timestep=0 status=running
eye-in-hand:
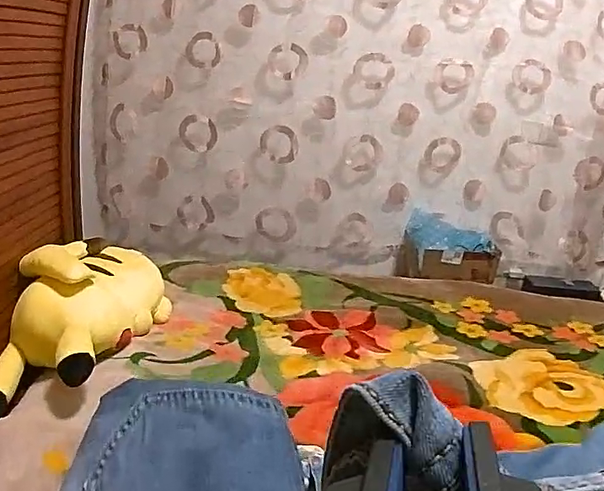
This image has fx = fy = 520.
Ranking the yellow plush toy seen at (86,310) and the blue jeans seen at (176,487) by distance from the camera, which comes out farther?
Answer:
The yellow plush toy
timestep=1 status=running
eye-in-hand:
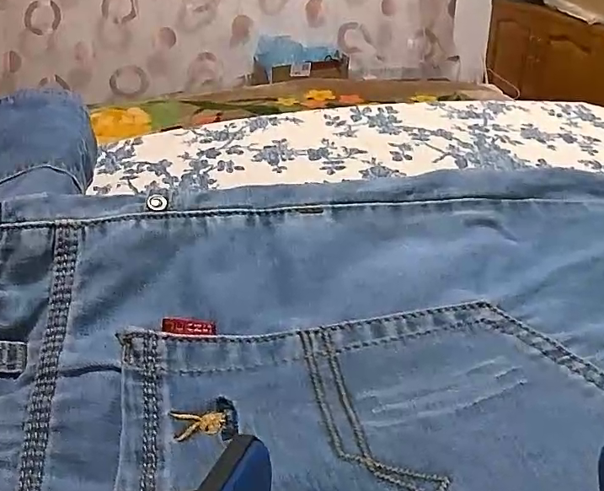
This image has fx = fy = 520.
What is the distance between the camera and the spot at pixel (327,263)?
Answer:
21.8 cm
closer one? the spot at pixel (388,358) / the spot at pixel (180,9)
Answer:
The spot at pixel (388,358)
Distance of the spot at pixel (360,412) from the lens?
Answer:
15.7 cm
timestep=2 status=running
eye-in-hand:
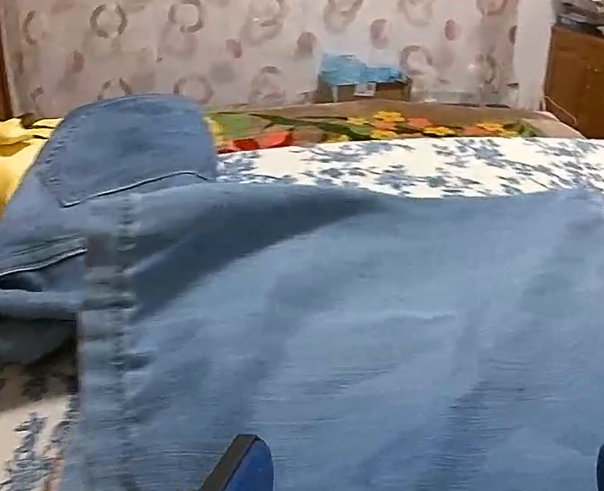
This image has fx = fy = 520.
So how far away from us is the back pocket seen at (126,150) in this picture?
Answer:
35.0 cm
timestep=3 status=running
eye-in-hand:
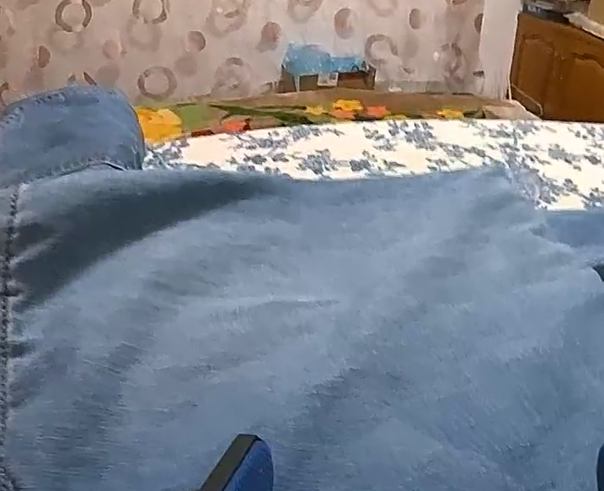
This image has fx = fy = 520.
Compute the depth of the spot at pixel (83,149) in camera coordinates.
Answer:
32.8 cm
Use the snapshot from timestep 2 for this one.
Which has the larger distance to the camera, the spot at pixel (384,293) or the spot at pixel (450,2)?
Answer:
The spot at pixel (450,2)
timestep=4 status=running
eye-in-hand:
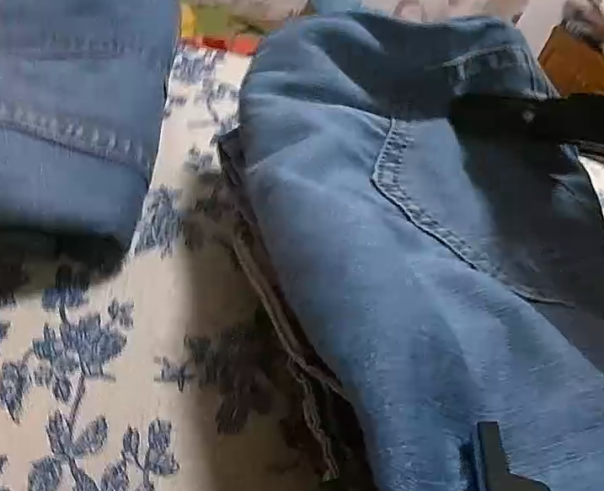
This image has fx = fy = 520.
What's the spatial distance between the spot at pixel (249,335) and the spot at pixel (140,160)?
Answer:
8.6 cm
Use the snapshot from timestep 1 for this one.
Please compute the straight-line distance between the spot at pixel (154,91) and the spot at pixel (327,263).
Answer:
190.8 cm
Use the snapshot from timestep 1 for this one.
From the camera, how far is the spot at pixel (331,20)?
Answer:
194.5 cm
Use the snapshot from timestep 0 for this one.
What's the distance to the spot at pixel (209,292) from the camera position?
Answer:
119.2 cm
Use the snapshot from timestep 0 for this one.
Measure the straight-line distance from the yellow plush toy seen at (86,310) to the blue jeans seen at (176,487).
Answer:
61.6 cm
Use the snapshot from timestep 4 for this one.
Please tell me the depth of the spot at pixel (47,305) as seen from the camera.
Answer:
17.6 cm
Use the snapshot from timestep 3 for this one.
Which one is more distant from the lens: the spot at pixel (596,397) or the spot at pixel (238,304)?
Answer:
The spot at pixel (238,304)
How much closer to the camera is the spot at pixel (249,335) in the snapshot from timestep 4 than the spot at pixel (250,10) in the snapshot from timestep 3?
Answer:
168.1 cm
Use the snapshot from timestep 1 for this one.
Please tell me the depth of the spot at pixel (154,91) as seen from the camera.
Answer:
192.8 cm
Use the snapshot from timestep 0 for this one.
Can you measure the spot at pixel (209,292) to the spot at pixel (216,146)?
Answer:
85.9 cm
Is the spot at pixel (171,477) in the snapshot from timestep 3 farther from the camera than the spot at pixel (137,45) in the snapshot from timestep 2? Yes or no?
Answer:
No
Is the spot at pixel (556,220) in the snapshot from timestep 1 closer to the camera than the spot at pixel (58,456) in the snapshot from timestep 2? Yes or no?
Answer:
No
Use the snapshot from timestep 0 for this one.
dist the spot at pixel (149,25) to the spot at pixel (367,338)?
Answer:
143.8 cm
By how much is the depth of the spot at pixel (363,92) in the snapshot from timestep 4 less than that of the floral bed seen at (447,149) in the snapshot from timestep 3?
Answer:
21.3 cm
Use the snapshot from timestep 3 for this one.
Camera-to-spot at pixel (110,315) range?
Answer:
19.7 cm
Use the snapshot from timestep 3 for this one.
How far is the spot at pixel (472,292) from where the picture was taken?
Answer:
21.4 cm
